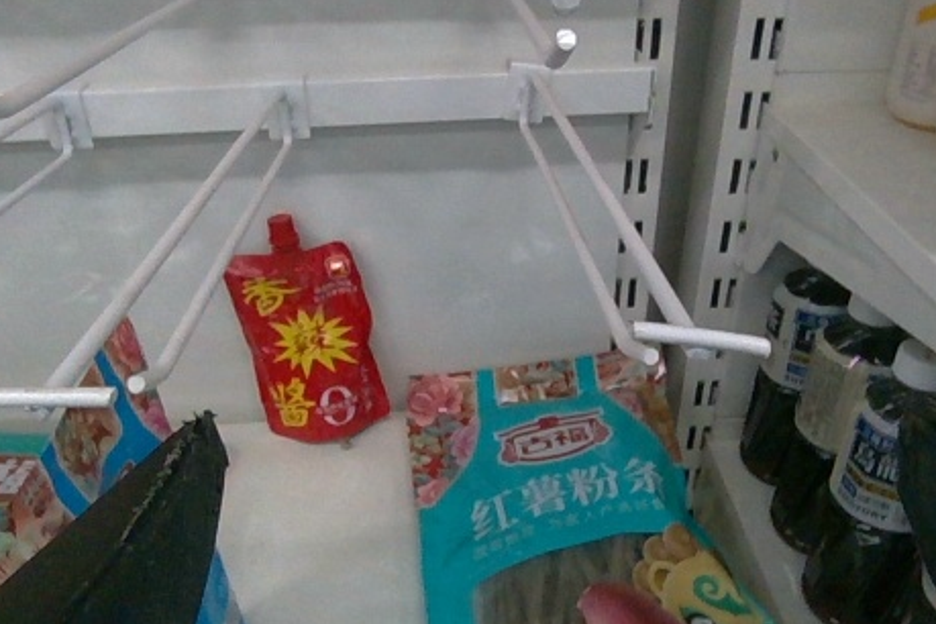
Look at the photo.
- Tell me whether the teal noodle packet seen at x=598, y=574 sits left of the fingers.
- no
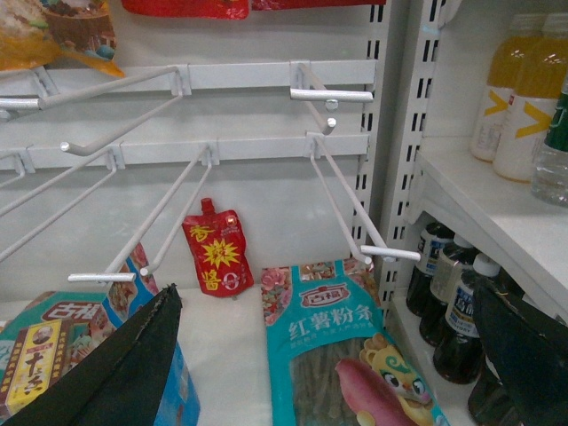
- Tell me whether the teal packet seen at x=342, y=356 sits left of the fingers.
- no
